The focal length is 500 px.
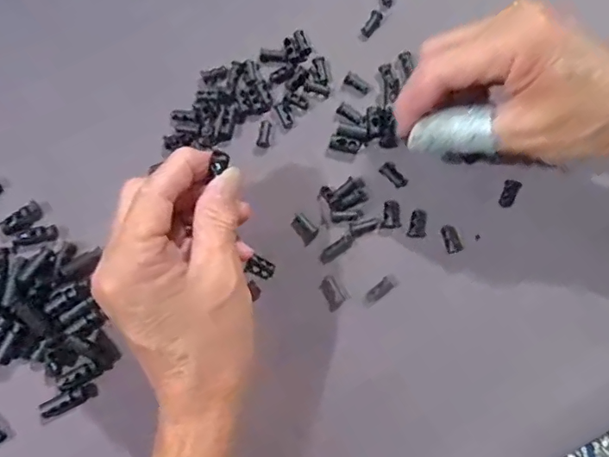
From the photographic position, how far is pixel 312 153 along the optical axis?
1.028 ft

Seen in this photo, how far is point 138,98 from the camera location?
0.705 metres

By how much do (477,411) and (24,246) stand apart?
0.282 meters

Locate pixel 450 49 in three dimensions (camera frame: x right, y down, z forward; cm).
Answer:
(7.1, -8.6, 24.0)

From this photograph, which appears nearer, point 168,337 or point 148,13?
point 168,337

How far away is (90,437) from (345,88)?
1.289 ft

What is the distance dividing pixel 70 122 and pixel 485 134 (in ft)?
1.882

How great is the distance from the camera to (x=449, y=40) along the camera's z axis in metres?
0.245

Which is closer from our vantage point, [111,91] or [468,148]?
[468,148]

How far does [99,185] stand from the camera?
672mm

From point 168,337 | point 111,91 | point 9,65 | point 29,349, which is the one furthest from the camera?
point 111,91

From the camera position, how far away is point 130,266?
21.1 cm

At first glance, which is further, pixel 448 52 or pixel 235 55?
pixel 235 55

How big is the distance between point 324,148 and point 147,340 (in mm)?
161

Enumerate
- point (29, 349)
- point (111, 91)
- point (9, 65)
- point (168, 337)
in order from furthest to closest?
point (111, 91), point (9, 65), point (29, 349), point (168, 337)

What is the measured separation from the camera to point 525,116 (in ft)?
0.768

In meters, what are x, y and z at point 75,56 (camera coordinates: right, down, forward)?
(-0.302, -0.227, 0.656)

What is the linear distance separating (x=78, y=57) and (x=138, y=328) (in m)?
0.568

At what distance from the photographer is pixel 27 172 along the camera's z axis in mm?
604

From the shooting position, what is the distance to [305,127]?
31.6 cm

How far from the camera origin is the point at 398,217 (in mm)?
303

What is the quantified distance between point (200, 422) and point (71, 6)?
0.625 meters

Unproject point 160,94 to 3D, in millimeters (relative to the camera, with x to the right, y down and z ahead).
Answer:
(-207, -193, 717)
